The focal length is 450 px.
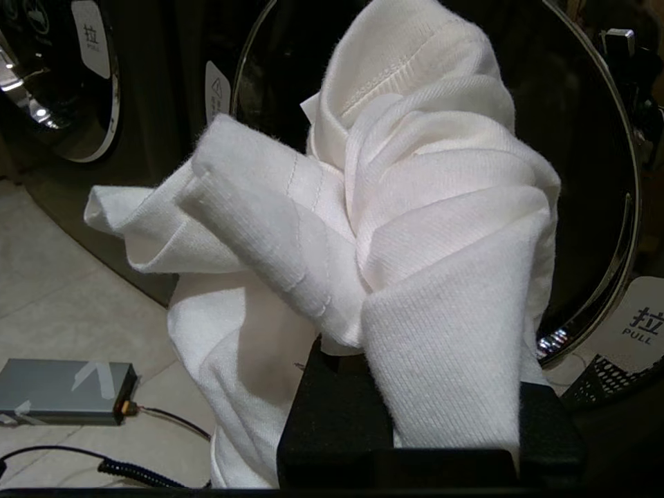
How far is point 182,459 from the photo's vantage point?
30.80 inches

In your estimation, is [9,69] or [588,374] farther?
[9,69]

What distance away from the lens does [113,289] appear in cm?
104.1

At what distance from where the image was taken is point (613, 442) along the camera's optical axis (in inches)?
16.35

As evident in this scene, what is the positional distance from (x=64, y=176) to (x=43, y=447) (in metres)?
0.518

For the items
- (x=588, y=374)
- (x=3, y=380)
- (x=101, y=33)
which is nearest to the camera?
(x=588, y=374)

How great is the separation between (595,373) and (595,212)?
155mm

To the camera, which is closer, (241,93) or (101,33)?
(241,93)

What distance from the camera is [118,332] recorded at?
96.1 centimetres

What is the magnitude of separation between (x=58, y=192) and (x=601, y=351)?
3.604ft

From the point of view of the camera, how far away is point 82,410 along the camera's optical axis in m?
0.781

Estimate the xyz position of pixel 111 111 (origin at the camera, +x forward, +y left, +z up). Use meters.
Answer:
(0.699, 0.331, 0.207)

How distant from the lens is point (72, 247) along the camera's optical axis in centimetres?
112.6

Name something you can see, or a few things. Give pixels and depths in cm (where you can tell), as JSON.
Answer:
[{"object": "grey power box", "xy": [57, 391], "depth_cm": 80.3}, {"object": "laundry basket", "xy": [604, 377], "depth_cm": 37.7}, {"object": "crumpled white knit garment", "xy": [407, 207]}]

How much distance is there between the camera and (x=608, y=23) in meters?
0.257

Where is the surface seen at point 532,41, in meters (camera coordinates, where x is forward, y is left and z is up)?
(0.290, -0.135, 0.140)

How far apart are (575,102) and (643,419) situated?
0.296 meters

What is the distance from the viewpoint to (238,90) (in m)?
0.486
